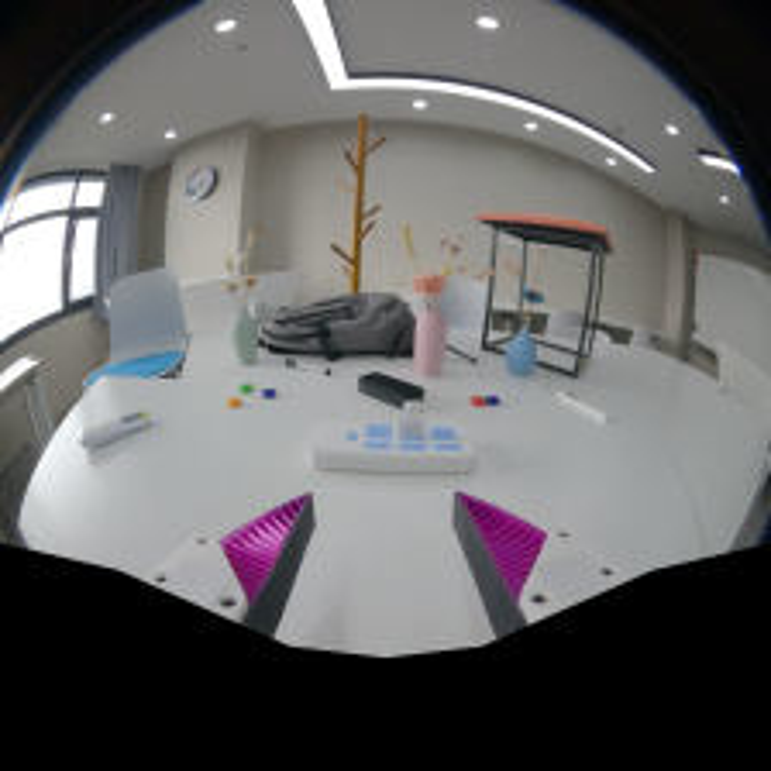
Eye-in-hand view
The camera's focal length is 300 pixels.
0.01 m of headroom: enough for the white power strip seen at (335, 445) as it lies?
no

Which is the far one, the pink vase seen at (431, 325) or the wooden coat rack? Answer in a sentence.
I'd go with the wooden coat rack.

